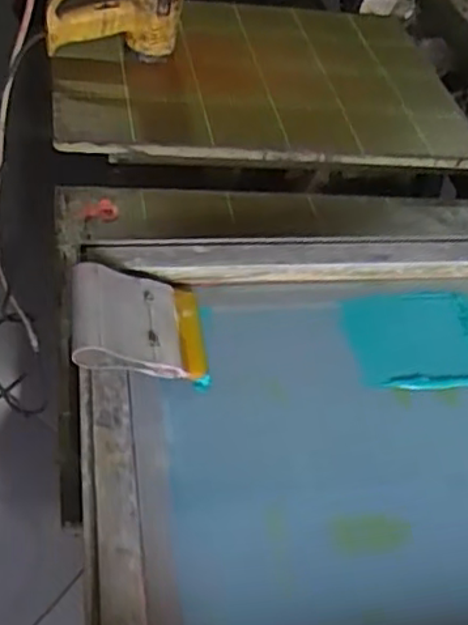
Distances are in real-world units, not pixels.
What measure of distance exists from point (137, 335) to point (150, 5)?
50.4 cm

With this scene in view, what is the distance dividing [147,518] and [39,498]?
3.289 ft

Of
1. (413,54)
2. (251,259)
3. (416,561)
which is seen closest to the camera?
(416,561)

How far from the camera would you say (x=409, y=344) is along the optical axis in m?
0.749

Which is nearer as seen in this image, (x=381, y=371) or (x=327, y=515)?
(x=327, y=515)

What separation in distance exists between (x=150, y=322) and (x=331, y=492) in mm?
210

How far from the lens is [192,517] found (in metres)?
0.617

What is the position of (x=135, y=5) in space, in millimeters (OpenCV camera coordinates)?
(-130, -406, 961)

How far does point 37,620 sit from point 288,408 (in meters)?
1.006

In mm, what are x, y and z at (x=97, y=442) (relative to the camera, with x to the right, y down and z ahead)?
(-110, 104, 613)

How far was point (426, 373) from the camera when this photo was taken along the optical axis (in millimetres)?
735

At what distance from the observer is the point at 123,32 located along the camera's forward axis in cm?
98.7

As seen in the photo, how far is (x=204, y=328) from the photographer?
719 mm

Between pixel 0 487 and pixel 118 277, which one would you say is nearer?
pixel 118 277

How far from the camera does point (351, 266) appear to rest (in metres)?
0.785

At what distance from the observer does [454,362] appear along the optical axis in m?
0.748

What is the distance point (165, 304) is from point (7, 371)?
1.057 meters

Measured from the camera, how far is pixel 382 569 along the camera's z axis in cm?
61.2

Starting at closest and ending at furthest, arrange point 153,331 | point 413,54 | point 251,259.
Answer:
1. point 153,331
2. point 251,259
3. point 413,54

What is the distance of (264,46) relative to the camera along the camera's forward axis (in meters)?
1.110

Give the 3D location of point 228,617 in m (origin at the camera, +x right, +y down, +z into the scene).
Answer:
(-0.006, 0.218, 0.573)

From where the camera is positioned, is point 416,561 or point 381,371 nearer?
point 416,561

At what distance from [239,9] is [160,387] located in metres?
0.750
